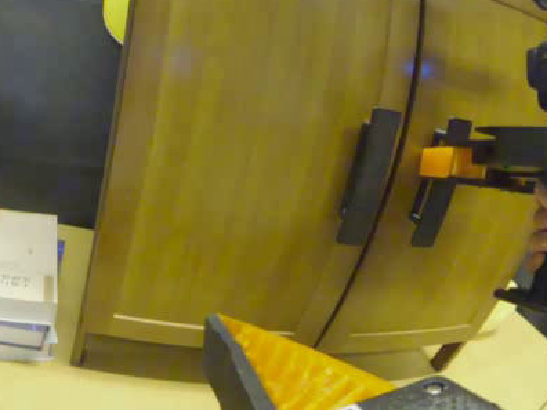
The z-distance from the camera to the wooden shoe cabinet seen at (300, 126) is 0.395 m.
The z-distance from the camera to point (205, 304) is 0.455 m.
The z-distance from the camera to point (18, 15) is 0.621 m.
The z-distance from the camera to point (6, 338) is 0.409 m.
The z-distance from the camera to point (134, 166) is 0.372 m.
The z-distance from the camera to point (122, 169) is 0.370 m.
